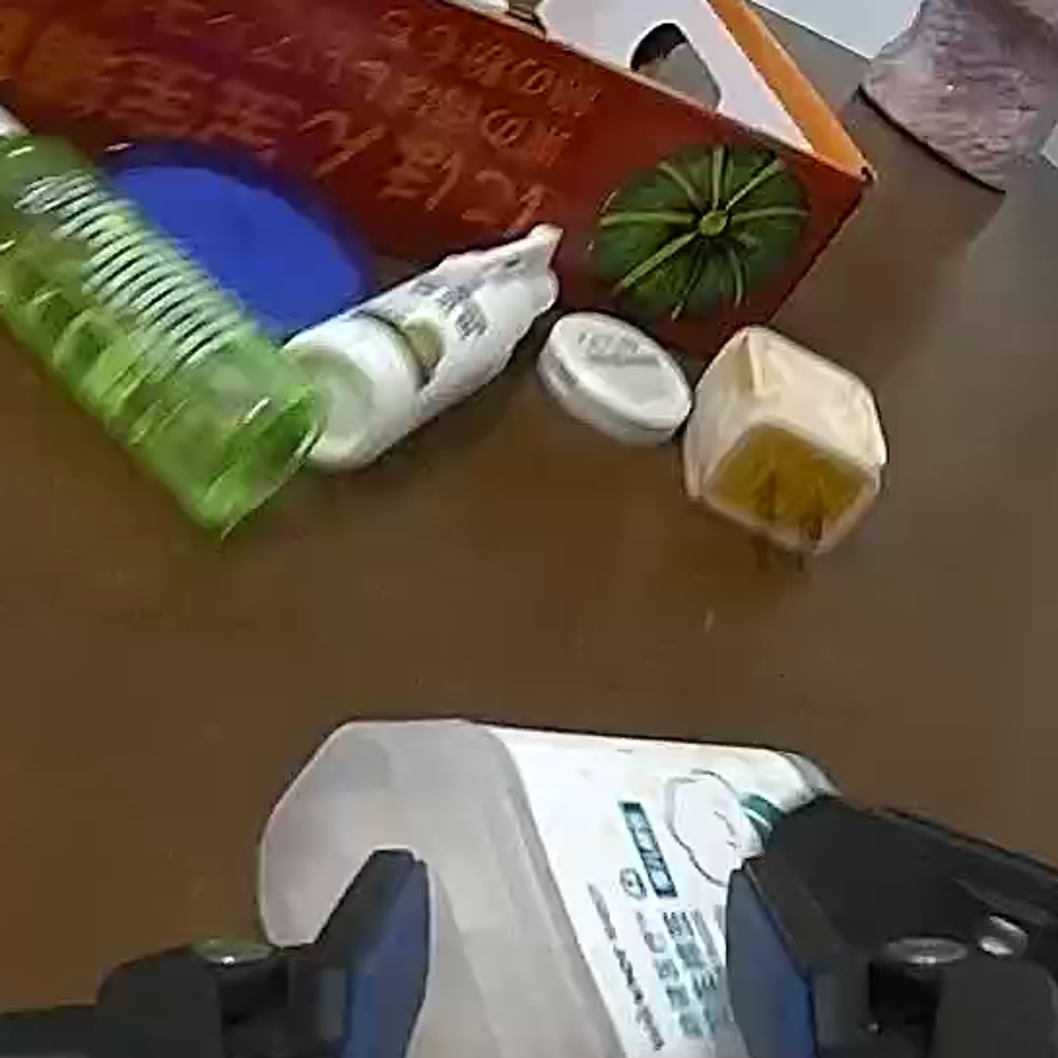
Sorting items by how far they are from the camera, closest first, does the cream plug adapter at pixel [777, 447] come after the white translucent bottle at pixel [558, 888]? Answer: yes
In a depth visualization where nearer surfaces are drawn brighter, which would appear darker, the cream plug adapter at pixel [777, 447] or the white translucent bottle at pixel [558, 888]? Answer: the cream plug adapter
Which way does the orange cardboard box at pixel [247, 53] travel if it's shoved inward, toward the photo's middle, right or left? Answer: right
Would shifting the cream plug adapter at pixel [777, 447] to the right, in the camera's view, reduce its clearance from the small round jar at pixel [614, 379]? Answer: no
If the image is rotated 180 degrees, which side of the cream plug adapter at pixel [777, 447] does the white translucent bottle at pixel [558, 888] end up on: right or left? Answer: right
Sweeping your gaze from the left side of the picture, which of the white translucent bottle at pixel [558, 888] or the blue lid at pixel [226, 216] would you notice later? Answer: the white translucent bottle
